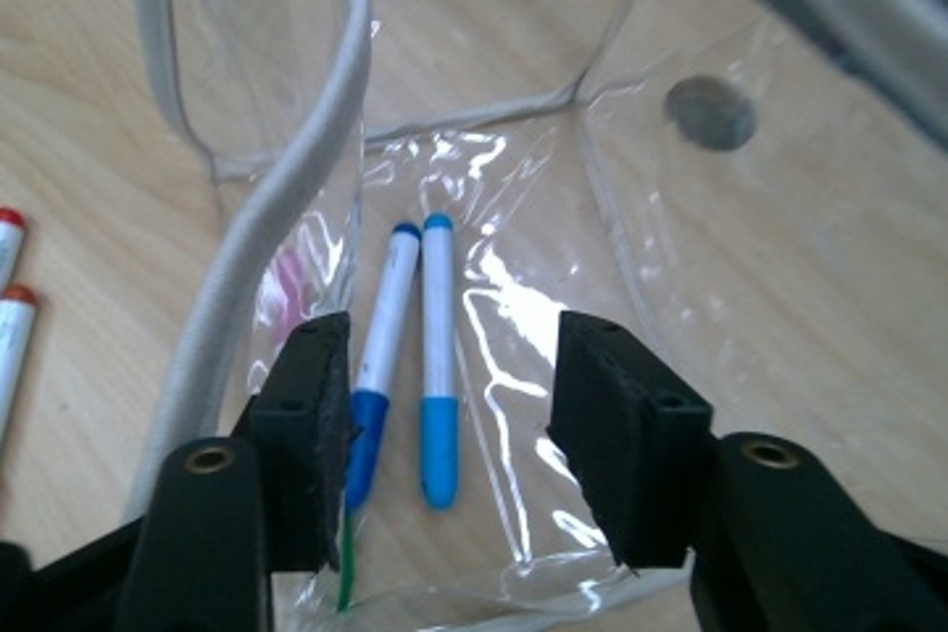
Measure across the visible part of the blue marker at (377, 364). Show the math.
True span ≈ 13.1 cm
Endpoints: (346, 506), (409, 226)
Span in the image = sqrt((409 - 346)^2 + (506 - 226)^2) = 287 px
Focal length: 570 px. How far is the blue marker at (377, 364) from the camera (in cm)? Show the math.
Depth = focal length * true span / span in the image = 570 * 13.1 / 287 = 26.0 cm
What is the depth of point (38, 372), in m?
0.260
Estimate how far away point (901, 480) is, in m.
0.268
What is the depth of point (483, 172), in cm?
30.0
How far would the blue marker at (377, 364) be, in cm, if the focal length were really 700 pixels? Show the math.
Depth = focal length * true span / span in the image = 700 * 13.1 / 287 = 32.0 cm
